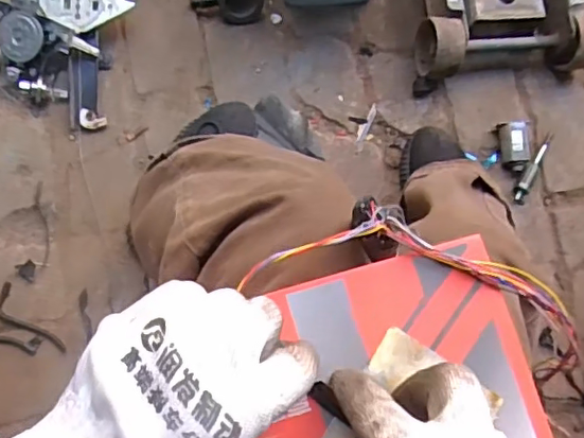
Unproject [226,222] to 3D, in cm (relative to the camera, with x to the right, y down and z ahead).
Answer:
(-4.8, 0.3, 43.3)

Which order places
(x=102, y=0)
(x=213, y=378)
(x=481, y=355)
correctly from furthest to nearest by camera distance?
(x=102, y=0)
(x=481, y=355)
(x=213, y=378)

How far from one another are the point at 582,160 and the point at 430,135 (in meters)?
0.25

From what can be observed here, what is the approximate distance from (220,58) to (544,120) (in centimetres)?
49.7

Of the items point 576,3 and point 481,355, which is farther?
point 576,3

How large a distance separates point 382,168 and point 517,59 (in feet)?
0.92

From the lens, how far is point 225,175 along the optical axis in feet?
1.64

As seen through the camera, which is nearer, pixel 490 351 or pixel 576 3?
pixel 490 351

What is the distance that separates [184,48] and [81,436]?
2.486 ft

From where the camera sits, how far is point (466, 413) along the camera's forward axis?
26.3cm

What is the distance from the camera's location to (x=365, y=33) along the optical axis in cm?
96.5

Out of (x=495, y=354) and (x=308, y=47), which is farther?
(x=308, y=47)

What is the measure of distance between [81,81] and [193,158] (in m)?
0.37

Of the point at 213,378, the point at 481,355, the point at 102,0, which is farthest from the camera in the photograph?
the point at 102,0

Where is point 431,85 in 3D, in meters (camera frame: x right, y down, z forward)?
(0.206, -0.198, 0.928)

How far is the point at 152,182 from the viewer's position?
70.7cm

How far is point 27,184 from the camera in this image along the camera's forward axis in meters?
0.85

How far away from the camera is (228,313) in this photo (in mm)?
267

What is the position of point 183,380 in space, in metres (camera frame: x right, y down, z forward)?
(-0.046, 0.068, 0.249)

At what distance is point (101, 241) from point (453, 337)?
62.0cm

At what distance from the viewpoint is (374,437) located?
10.51 inches

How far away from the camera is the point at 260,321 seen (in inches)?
10.43

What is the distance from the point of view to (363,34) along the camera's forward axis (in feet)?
3.16
